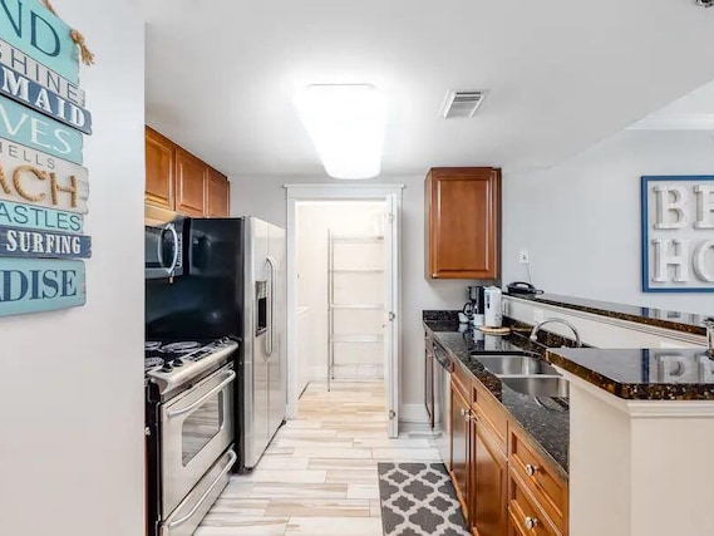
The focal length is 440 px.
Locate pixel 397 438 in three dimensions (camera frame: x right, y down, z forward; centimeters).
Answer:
(32, 136, 346)

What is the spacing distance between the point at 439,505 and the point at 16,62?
2.63 meters

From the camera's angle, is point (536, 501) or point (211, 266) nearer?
point (536, 501)

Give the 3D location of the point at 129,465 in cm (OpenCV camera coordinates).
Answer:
(-70, 61, 137)

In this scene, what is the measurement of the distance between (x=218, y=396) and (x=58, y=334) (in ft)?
5.31

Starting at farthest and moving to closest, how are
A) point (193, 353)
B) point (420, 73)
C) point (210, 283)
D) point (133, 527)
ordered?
point (210, 283)
point (193, 353)
point (420, 73)
point (133, 527)

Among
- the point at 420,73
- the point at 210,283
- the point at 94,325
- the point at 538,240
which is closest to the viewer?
the point at 94,325

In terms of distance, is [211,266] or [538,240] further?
[538,240]

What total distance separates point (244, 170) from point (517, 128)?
86.2 inches

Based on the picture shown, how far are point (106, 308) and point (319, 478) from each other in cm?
204

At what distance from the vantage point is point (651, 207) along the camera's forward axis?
356 cm

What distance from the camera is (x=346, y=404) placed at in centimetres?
431

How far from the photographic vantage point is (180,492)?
6.58ft

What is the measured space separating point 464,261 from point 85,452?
2881 millimetres

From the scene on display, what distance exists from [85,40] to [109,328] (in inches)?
30.3

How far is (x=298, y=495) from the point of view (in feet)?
8.53

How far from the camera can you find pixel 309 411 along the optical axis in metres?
4.14

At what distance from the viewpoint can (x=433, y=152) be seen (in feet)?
10.0

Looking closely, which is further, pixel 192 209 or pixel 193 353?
pixel 192 209

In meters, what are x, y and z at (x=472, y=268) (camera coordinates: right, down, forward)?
(0.93, 0.00, 3.49)

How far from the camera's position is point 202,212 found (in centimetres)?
333

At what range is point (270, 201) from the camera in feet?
12.8

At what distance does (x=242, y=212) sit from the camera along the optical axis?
12.9ft
